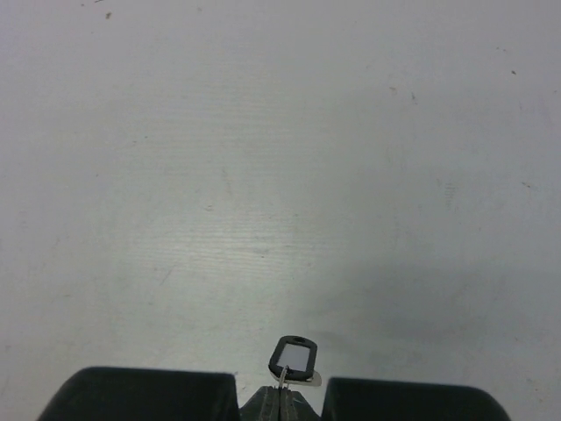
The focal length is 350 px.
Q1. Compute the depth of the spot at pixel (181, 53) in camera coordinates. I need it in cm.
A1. 26.2 cm

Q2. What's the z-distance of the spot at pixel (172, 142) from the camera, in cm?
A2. 25.7 cm

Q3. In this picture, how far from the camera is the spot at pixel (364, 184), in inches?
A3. 9.3 in

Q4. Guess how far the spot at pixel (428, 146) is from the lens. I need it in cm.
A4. 23.2 cm

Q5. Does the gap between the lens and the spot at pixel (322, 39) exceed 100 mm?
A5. yes

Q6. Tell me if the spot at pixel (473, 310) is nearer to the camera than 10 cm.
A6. no

